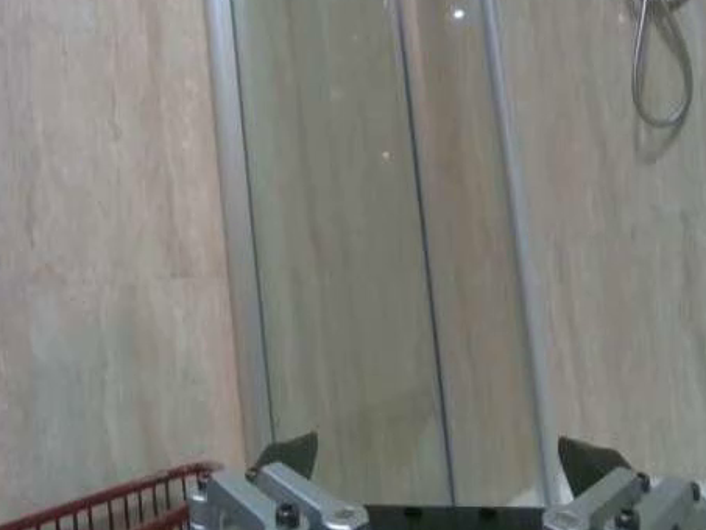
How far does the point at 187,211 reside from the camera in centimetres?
79.1

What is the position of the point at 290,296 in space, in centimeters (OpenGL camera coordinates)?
(-9.3, -3.7, -79.3)

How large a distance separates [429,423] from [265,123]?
0.462 meters

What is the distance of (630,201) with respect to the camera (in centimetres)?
112.6

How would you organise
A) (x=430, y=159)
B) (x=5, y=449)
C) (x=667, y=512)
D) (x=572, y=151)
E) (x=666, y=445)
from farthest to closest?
(x=572, y=151)
(x=666, y=445)
(x=5, y=449)
(x=430, y=159)
(x=667, y=512)

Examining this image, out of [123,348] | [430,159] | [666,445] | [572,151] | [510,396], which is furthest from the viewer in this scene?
[572,151]

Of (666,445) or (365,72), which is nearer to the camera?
(365,72)

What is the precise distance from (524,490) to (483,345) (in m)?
0.114

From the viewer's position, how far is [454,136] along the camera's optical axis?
20.72 inches

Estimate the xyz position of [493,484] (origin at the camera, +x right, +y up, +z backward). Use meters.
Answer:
(0.143, -0.167, -0.497)

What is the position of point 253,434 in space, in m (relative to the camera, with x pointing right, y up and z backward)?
(-0.146, -0.190, -0.775)

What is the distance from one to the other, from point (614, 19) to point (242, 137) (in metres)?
0.924

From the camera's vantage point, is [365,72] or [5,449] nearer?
[365,72]

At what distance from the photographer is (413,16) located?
0.552 m

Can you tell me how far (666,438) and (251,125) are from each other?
99.6cm

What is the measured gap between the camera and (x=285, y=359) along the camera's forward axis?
0.786m

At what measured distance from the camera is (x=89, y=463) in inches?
26.51

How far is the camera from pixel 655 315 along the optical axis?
1.076 meters

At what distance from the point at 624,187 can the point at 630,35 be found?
27.2cm

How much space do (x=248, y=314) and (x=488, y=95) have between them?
1.470 ft

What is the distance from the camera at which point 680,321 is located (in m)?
1.040

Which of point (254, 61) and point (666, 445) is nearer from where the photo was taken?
point (254, 61)

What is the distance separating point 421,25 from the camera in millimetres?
548
